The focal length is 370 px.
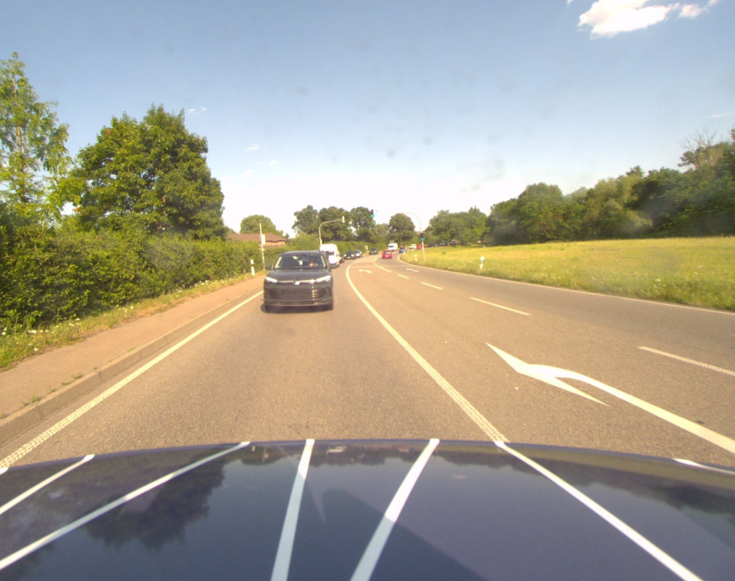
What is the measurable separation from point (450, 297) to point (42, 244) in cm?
1141

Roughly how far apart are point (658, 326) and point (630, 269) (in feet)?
38.5

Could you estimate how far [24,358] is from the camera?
4.53 metres

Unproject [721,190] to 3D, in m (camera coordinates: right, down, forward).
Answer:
(43.27, -12.82, 52.58)

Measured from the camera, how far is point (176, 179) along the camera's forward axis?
59.0ft

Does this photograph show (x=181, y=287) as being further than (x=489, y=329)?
Yes

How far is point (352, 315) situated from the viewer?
10022mm

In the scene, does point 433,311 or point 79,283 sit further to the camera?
point 433,311

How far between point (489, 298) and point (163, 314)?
32.7ft

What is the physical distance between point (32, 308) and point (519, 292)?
1419 centimetres

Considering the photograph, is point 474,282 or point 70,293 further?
point 474,282

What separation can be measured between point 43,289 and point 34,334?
0.86 m

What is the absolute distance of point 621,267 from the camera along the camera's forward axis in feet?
63.3

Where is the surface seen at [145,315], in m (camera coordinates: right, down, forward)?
(-5.81, 0.66, 8.88)

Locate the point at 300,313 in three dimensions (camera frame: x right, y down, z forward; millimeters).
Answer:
(-1923, 622, 10069)

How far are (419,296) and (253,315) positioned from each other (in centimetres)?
630

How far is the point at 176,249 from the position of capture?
1343 cm

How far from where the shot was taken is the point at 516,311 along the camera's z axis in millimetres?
10199

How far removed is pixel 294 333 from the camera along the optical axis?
25.0 ft

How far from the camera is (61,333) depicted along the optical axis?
6166mm

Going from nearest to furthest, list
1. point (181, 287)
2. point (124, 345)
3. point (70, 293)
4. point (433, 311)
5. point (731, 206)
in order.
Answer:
1. point (124, 345)
2. point (70, 293)
3. point (433, 311)
4. point (181, 287)
5. point (731, 206)

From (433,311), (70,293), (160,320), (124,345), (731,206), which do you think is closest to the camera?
(124,345)

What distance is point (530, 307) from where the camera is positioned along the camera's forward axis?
10.7 m
